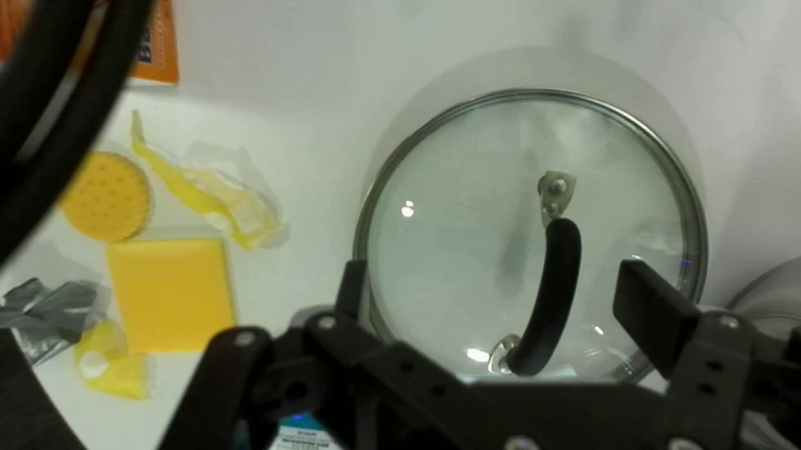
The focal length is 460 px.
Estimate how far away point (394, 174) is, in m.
0.232
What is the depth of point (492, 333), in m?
0.247
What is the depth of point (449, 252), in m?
0.239
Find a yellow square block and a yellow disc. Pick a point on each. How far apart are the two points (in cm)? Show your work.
Yellow square block: at (168, 272), depth: about 25.4 cm
Yellow disc: at (104, 204), depth: about 24.6 cm
Gap in the image plane: about 4.8 cm
Depth gap = 25.4 - 24.6 = 0.8 cm
Distance = sqrt(gap in the image plane^2 + depth gap^2) = sqrt(4.8^2 + 0.8^2) = 4.9 cm
